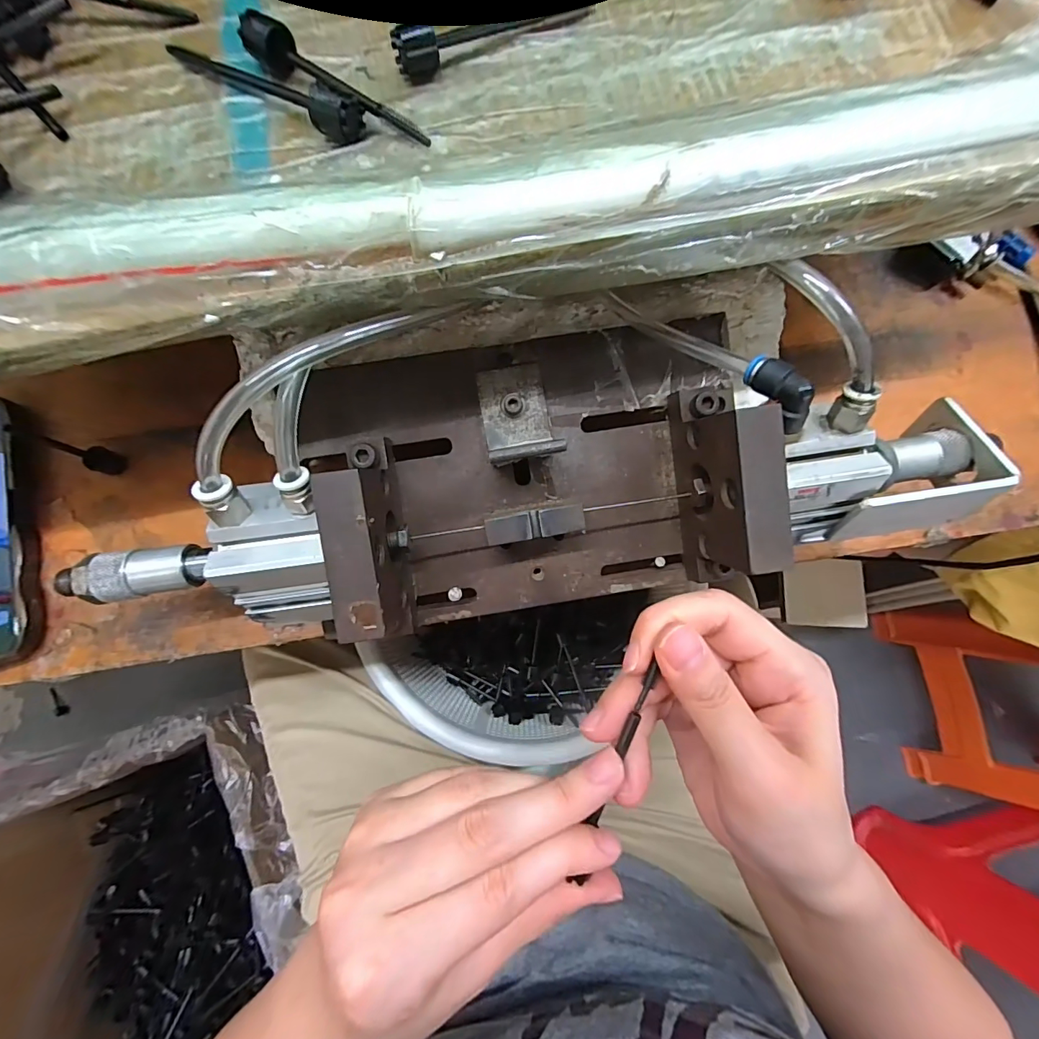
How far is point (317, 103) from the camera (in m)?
0.169
